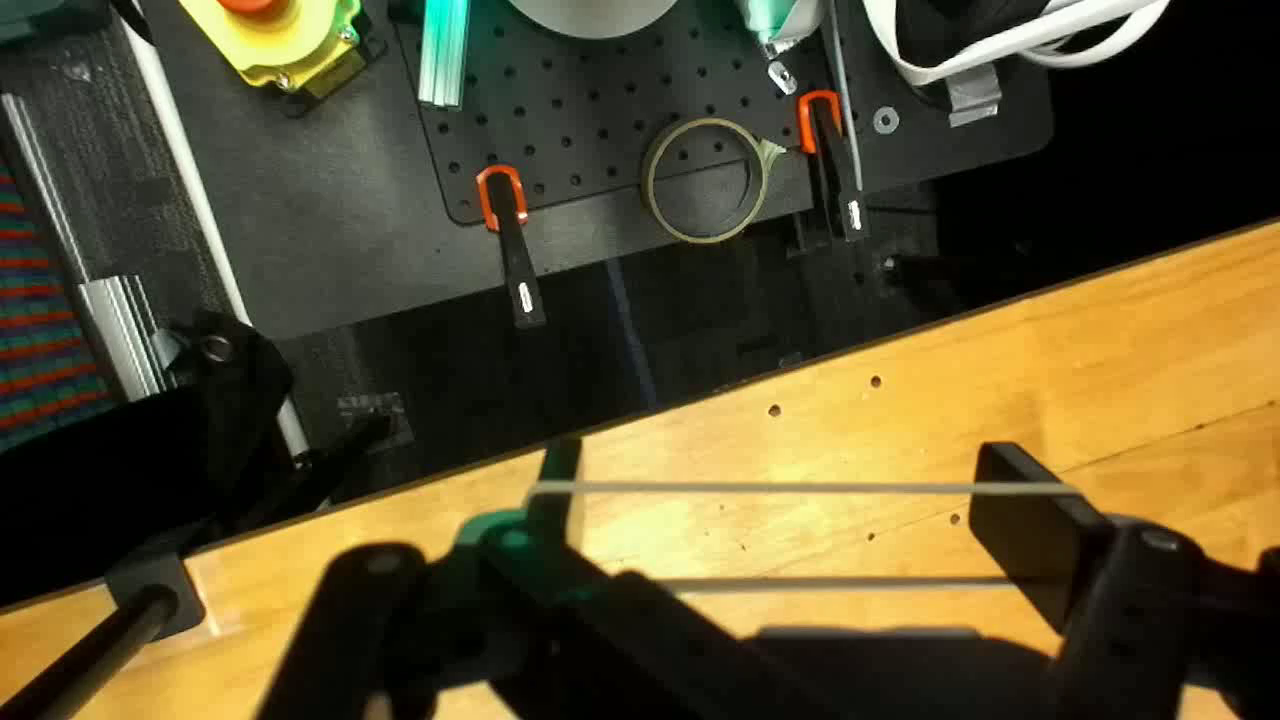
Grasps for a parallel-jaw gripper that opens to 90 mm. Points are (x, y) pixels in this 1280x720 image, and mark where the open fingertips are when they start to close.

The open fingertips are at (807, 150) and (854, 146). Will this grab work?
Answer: No

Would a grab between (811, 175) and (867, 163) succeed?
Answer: Yes

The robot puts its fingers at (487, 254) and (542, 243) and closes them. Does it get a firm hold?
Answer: Yes

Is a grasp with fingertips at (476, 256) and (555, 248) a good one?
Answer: Yes

